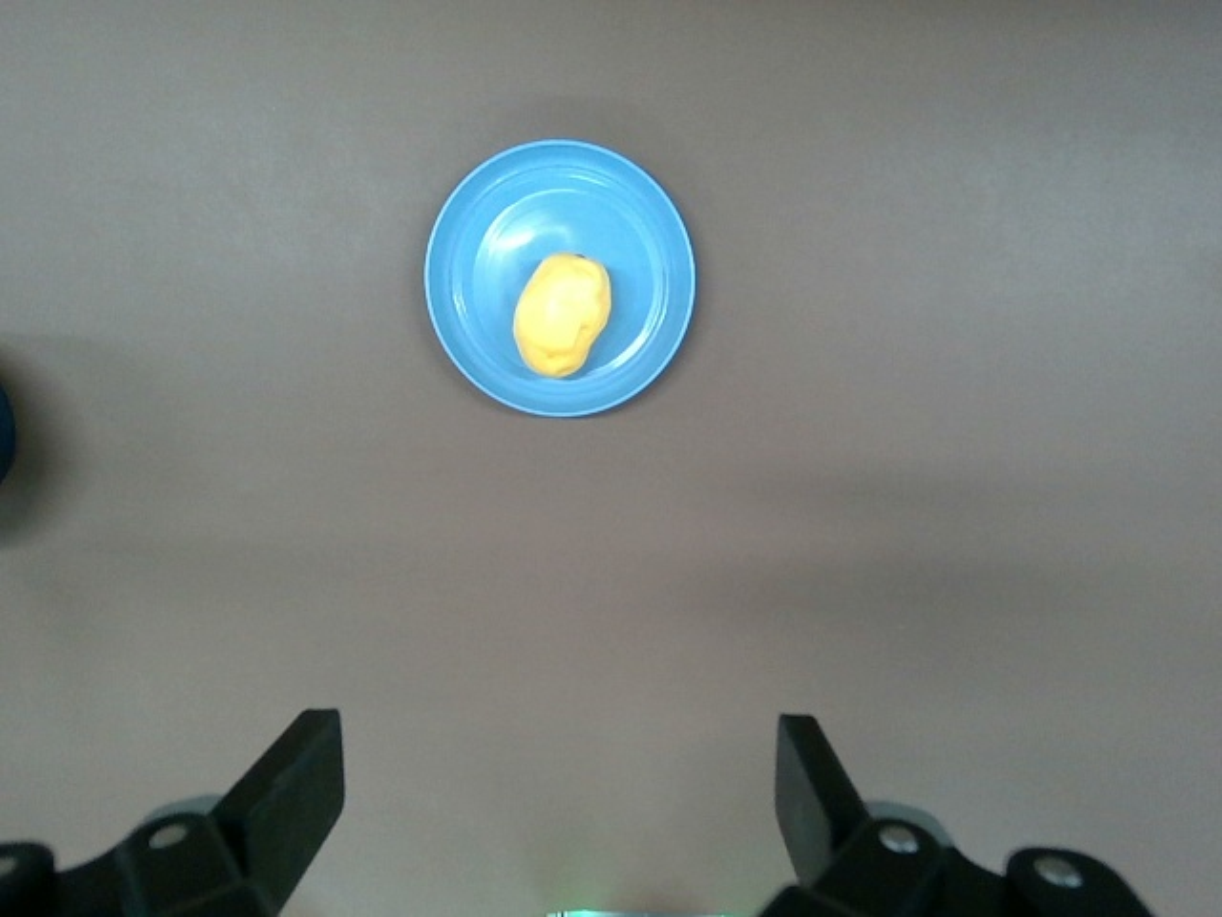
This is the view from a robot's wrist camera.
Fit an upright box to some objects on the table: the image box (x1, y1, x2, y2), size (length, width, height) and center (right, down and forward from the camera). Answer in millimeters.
blue plate: [424, 139, 695, 416], [197, 195, 16], [-38, -132, 558] mm

